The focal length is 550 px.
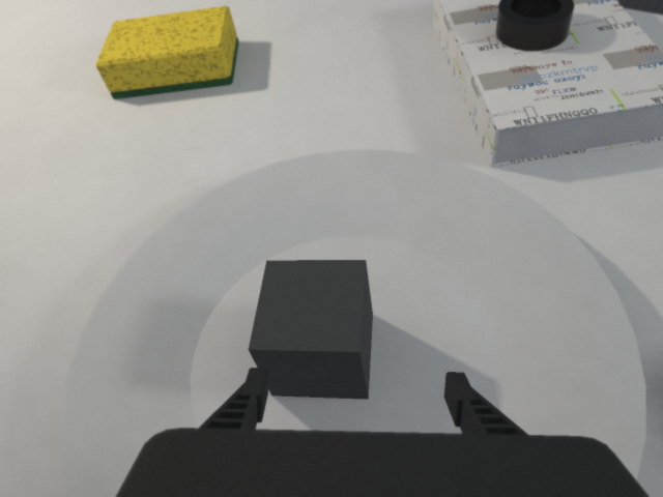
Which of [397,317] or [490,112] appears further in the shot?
[490,112]

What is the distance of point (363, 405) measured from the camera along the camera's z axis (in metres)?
0.26

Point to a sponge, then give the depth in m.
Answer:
(169, 53), 0.421 m

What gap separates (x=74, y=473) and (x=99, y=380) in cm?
4.5

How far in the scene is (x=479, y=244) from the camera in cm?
30.0

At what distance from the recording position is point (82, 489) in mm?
234

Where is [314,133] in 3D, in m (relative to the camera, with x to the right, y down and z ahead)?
(-0.012, -0.082, 0.392)

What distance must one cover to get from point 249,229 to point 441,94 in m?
0.18

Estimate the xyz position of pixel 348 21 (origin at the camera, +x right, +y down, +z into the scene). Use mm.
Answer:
(15, -198, 481)

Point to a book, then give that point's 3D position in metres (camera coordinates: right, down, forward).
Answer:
(554, 84), at (0.139, -0.102, 0.344)

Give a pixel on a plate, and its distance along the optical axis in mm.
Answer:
[431, 308], 286 mm

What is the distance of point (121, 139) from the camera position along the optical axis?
0.42 metres

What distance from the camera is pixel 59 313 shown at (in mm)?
320

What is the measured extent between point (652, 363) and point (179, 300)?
0.24 metres

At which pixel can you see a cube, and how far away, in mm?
[314,328], 232 mm

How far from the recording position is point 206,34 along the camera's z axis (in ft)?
1.41

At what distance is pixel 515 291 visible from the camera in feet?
0.92

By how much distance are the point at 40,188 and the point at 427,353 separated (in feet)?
0.97

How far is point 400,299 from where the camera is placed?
0.29 m

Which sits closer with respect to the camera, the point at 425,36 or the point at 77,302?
the point at 77,302

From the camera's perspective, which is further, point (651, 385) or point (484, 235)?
point (484, 235)
